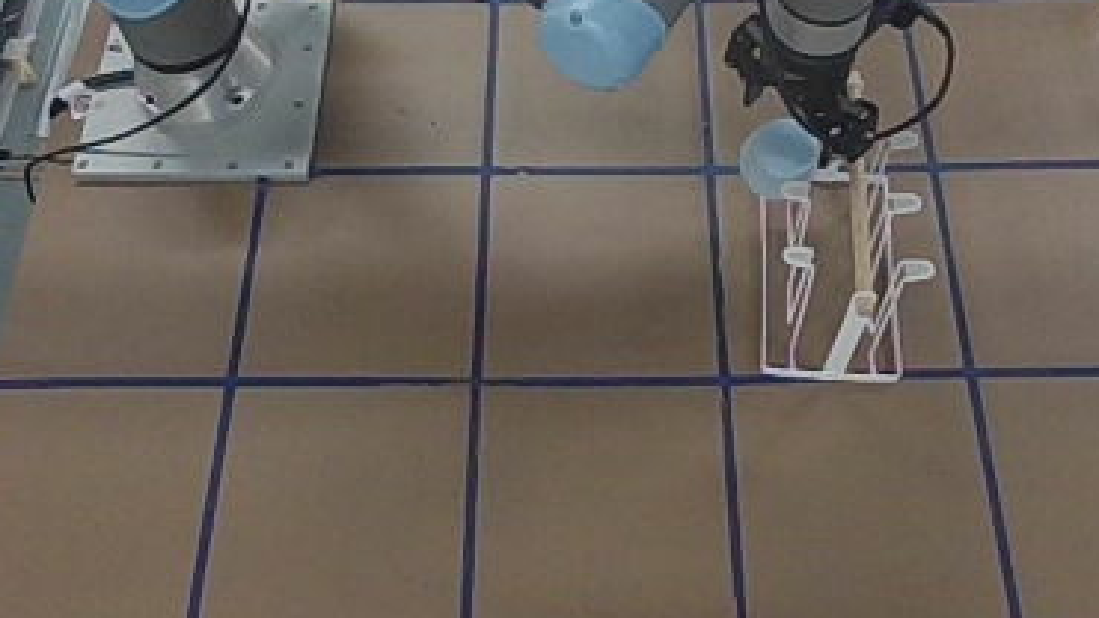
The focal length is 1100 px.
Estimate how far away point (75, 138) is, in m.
1.196
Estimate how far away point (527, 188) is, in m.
1.171
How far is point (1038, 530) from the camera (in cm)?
98.4
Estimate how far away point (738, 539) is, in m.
0.984
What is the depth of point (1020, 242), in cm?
113.2
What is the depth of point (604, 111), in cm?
122.1
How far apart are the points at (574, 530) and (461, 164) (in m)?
0.411
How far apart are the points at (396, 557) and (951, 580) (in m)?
0.492
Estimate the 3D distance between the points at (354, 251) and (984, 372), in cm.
64.0
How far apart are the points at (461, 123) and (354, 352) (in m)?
0.286
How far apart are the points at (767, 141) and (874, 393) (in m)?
0.266
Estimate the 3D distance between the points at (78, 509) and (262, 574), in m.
0.186
